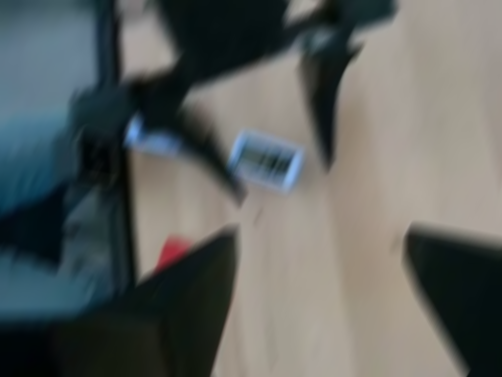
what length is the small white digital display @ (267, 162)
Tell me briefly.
Roughly 6.4 centimetres at its longest.
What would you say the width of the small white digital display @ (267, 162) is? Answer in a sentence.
That'd be about 3.6 centimetres.
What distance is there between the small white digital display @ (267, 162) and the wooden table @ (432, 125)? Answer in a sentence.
My estimate is 14.6 centimetres.
